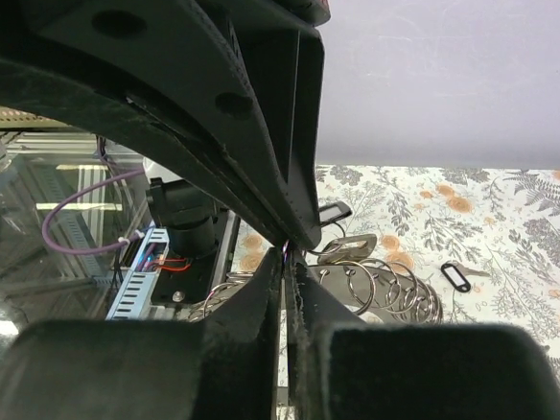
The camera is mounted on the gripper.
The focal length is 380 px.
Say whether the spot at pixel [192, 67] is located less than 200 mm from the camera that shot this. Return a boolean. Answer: True
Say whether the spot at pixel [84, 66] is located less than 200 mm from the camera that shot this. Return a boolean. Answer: True
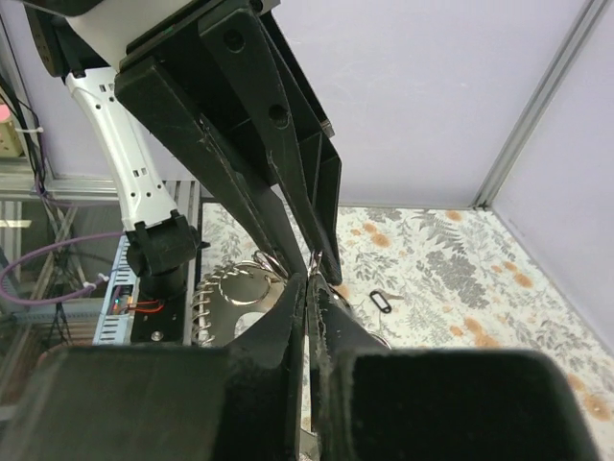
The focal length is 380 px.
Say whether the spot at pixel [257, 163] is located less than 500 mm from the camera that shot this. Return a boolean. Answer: True
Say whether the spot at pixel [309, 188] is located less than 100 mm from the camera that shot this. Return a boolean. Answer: False
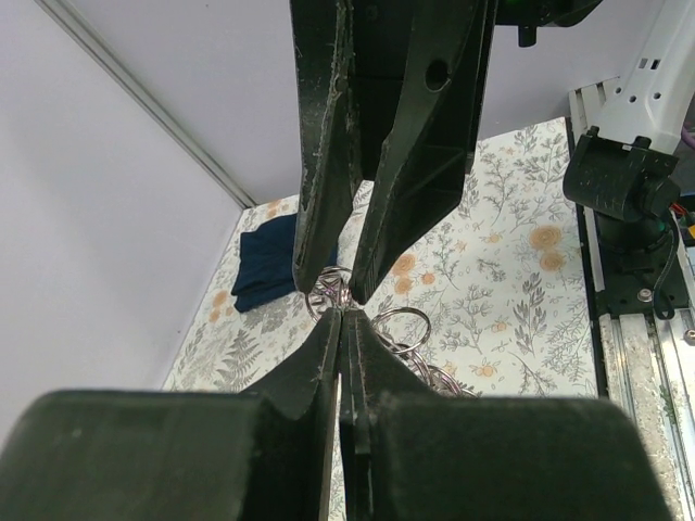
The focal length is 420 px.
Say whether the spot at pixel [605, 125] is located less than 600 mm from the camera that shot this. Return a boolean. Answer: True
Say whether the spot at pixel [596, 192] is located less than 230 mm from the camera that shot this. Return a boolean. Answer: False
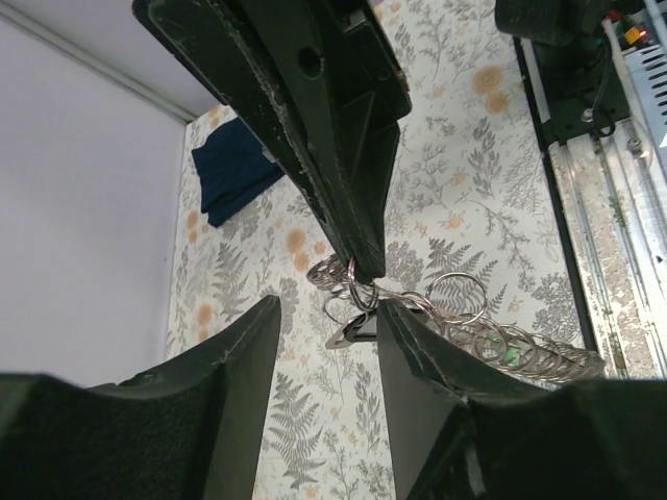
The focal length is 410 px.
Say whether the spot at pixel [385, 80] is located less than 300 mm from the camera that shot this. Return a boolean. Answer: True
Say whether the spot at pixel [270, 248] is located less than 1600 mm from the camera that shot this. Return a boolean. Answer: True
